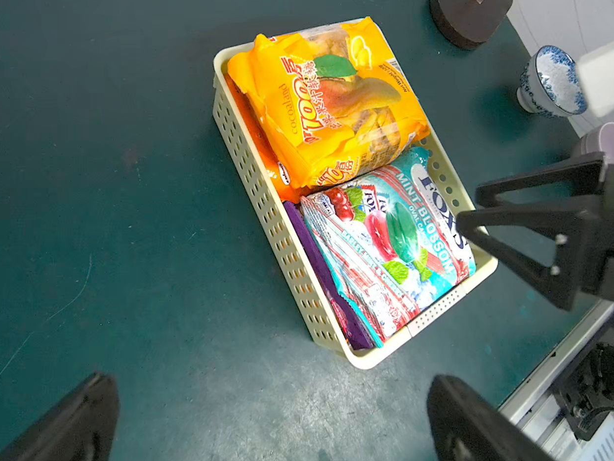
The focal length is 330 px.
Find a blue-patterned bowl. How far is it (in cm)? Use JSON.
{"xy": [550, 95], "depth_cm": 49.7}
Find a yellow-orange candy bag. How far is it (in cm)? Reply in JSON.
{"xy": [323, 82], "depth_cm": 29.4}
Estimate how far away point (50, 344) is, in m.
0.277
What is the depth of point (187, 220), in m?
0.337
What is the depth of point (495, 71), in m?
0.554
